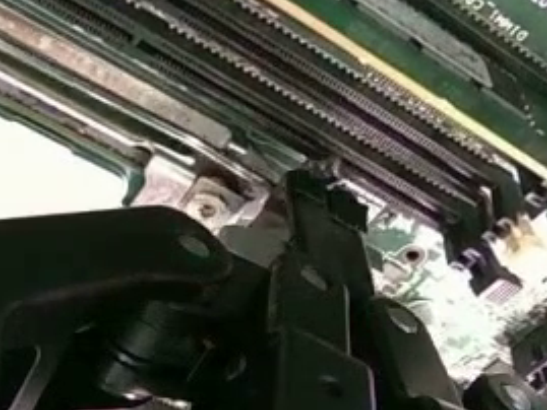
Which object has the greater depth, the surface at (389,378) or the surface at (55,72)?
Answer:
the surface at (55,72)
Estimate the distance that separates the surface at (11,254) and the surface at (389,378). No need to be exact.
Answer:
approximately 53 mm
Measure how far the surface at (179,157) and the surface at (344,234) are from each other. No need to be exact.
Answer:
approximately 34 mm
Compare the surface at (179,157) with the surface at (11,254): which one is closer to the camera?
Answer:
the surface at (11,254)
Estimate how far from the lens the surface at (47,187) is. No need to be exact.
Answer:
approximately 156 mm
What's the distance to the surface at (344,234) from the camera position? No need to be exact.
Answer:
approximately 148 mm
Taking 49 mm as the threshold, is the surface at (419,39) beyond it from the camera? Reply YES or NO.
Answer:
YES
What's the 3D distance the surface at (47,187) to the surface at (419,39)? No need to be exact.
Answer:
approximately 78 mm
